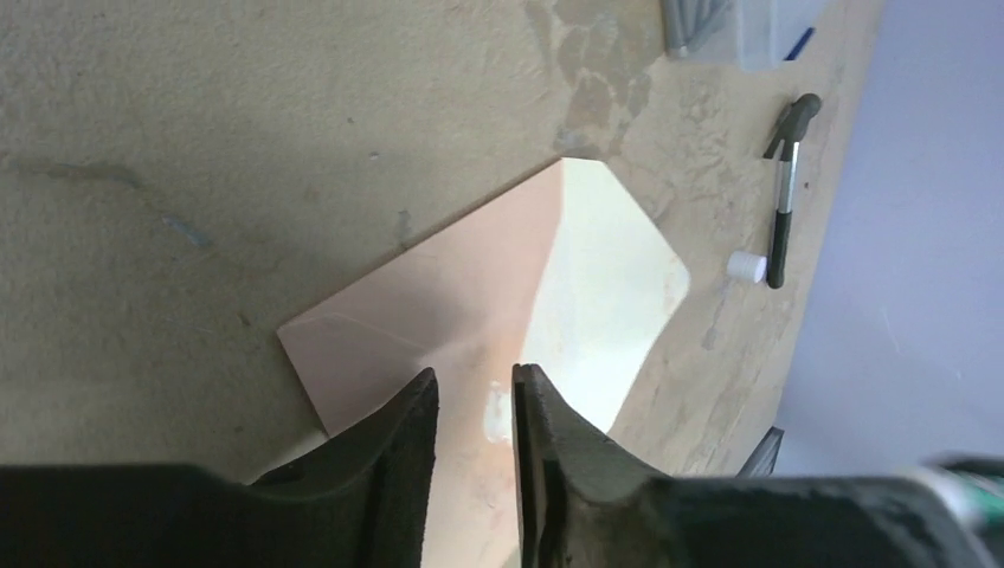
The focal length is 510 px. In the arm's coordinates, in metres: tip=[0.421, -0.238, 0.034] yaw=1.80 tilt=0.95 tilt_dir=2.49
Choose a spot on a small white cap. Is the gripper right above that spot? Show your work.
Small white cap: at (747, 265)
Spot straight below the gripper: (439, 353)
Error right in the image: about 0.275 m
Error up in the image: about -0.019 m (as if seen from straight overhead; perspective puts the point's pixel above the landing spot)
Image right, in the arm's axes = (cos(yaw), sin(yaw)) = (cos(1.80), sin(1.80)) = (-0.227, 0.974)
Image up, in the arm's axes = (-sin(yaw), cos(yaw)) = (-0.974, -0.227)
Move = error right * image right + error up * image up = 0.275 * (-0.227, 0.974) + (-0.019) * (-0.974, -0.227) = (-0.044, 0.272) m
Goal = tip + move = (0.421, -0.238) + (-0.044, 0.272) = (0.377, 0.034) m
Distance to move = sqrt((-0.044)^2 + 0.272^2) = 0.276 m
Lined up (within 0.02 m)? 0.276 >= 0.02, so no
